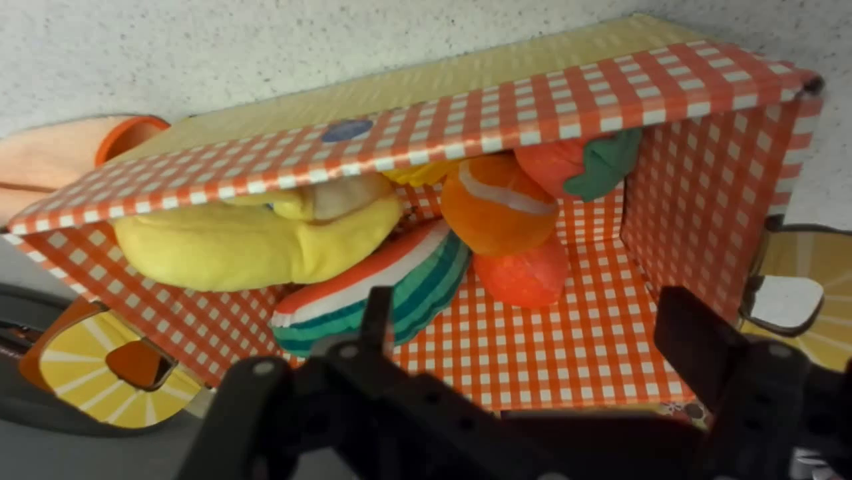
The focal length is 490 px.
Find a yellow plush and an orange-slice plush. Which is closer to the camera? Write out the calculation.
Yellow plush: pixel (214, 247), depth: about 19.7 cm
Orange-slice plush: pixel (501, 212), depth: about 22.3 cm
Compare the depths: 19.7 < 22.3
Closer to the camera: yellow plush
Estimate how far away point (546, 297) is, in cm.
25.3
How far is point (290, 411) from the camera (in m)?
0.110
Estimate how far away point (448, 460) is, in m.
0.080
